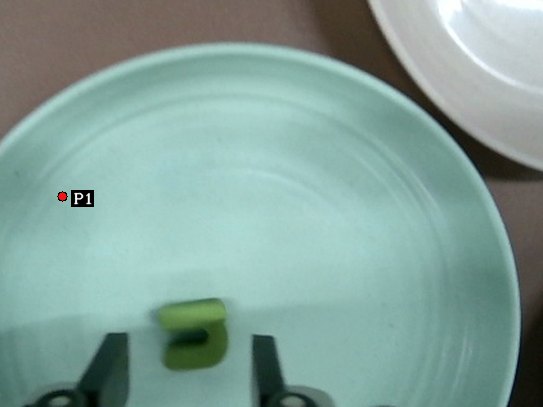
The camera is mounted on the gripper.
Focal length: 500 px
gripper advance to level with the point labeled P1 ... 1cm
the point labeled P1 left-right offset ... left: 4cm
